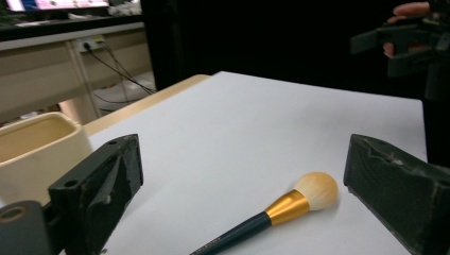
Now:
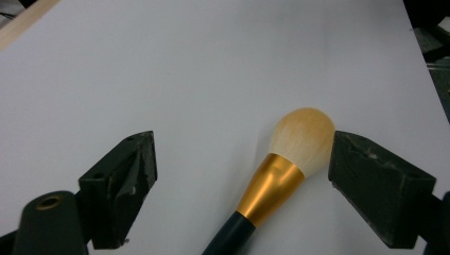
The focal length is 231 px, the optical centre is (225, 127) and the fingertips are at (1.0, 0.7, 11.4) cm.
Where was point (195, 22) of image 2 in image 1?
[267, 115]
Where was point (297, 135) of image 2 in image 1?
[310, 182]
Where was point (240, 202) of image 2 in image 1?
[267, 207]
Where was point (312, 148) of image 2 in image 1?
[317, 190]
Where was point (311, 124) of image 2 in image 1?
[320, 179]
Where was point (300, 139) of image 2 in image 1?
[311, 185]
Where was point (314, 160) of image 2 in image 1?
[318, 198]
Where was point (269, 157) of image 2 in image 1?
[290, 191]
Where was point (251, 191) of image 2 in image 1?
[275, 203]
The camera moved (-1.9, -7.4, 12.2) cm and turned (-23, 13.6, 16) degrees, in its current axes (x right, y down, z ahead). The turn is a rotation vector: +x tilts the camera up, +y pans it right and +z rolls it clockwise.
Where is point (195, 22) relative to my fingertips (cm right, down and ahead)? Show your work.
In image 1: (267, 115)
Lens distortion: small, but there's too little parallax to triangulate reliably
Depth by eye ~ 30.3 cm
Right of the camera = (x - centre x) * depth / focal length = (195 - 225) * 30.3 / 231 = -3.9 cm
Down from the camera = (y - centre y) * depth / focal length = (22 - 127) * 30.3 / 231 = -13.8 cm
From the fingertips = (right, down, depth) - fingertips = (-3.9, -13.8, 30.3) - (1.0, 0.7, 11.4) = (-4.9, -14.5, 18.9) cm
If I closed now, would that point be between the fingertips? no
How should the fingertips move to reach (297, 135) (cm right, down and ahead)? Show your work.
In image 1: (310, 182)
Lens distortion: small
With the camera's turn undone = (310, 182) rotated by (23, -13.6, -16) degrees = (250, 71)
Shift in y = 71 - 135 = -64 px
Pixels from centre = 71 - 127 = -56 px
Depth = (focal length * move down - pixels from centre * move ahead) / shift = (231 * (-7.4) - (-56) * 12.2) / (-64) = (-1709.4 - (-683.2)) / (-64) = -1026.2 / (-64) = 16.0 cm
Right of the camera = (x - centre x) * depth / focal length = (297 - 225) * 16.0 / 231 = 5.0 cm
Down from the camera = (y - centre y) * depth / focal length = (135 - 127) * 16.0 / 231 = 0.6 cm
From the fingertips = (right, down, depth) - fingertips = (5.0, 0.6, 16.0) - (1.0, 0.7, 11.4) = (4.0, -0.1, 4.6) cm
If I closed now, would that point be between the fingertips? no
